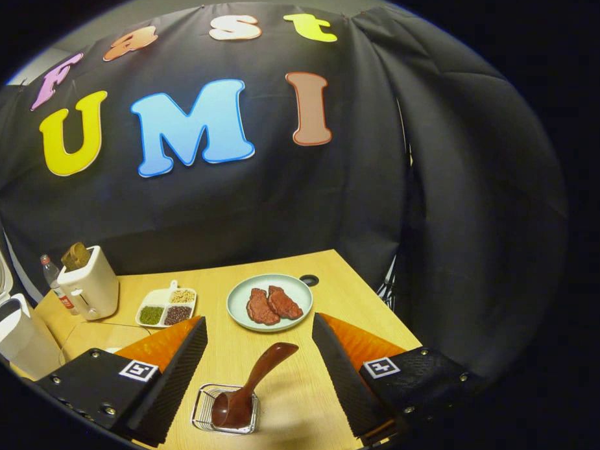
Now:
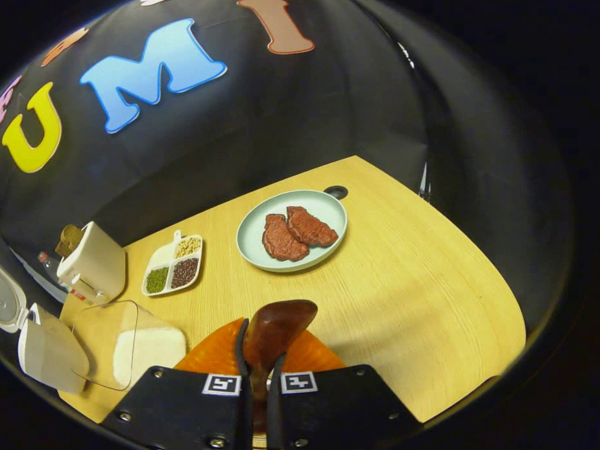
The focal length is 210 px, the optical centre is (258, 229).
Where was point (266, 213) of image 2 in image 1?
[252, 286]
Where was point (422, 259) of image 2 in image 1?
hidden
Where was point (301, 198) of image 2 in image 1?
[282, 280]
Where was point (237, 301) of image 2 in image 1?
[219, 346]
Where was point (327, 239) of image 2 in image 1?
[295, 314]
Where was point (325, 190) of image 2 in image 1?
[301, 277]
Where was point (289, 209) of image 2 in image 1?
[271, 288]
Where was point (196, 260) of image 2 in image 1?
[189, 308]
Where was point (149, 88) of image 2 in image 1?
[187, 148]
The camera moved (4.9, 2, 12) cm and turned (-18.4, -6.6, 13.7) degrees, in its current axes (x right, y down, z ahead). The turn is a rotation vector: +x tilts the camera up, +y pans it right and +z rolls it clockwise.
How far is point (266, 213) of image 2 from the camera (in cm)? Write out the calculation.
Same point in image 1: (252, 286)
Lens distortion: too large to triangulate
Estimated depth: about 42.8 cm
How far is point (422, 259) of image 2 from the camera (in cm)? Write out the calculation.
Same point in image 1: hidden, so can't triangulate
Estimated depth: about 22.3 cm
